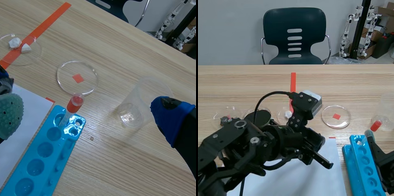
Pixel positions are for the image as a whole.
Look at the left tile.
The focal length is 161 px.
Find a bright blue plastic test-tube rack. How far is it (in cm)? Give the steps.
Location: (45, 161)
Edges: (28, 148), (63, 170)
Size in pixels = sqrt((63 - 28)^2 + (170 - 148)^2) = 41 px
True size: about 5.3 cm
Distance = focal length * true size / size in pixels = 161 * 5.3 / 41 = 20.8 cm
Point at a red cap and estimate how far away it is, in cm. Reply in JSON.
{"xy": [74, 105], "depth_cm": 14.9}
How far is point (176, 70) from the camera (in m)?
0.49
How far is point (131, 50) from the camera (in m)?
0.47
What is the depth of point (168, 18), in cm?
162.7
